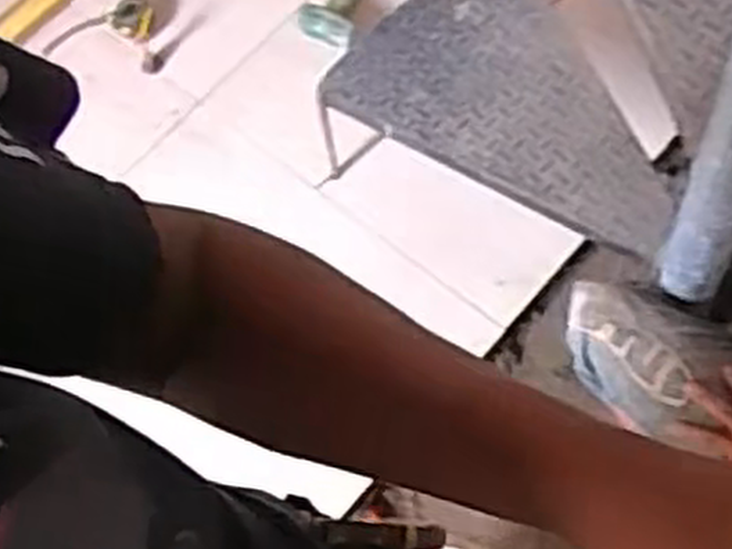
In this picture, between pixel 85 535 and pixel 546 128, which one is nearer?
pixel 85 535

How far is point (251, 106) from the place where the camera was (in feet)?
5.892

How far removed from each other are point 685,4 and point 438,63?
370 millimetres

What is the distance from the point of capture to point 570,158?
4.547 ft

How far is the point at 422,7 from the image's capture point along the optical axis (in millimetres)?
1535

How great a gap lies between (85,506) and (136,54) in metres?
1.603

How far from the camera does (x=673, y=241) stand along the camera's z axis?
123.5cm

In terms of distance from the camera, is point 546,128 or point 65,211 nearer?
point 65,211

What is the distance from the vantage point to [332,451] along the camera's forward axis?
1.333 ft

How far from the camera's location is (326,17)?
1750 mm

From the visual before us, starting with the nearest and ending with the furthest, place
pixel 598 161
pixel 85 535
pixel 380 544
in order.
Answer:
pixel 85 535, pixel 380 544, pixel 598 161

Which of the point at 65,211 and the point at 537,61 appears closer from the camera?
the point at 65,211

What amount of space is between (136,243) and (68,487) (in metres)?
0.112

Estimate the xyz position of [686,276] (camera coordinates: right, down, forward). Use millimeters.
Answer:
(370, 3, 1265)

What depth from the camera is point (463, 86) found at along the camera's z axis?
145.8 cm

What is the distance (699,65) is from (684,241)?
0.624 ft

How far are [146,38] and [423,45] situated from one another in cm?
52.3

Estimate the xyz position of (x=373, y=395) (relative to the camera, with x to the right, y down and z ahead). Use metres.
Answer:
(0.003, 0.040, 0.365)

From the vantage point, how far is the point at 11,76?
1.254 feet

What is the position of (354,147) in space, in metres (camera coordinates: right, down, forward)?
(-0.016, -0.173, 1.539)

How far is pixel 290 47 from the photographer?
1784mm

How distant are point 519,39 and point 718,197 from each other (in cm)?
47.4

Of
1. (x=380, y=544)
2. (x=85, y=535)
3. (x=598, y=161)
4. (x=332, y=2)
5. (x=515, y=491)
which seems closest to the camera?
(x=85, y=535)
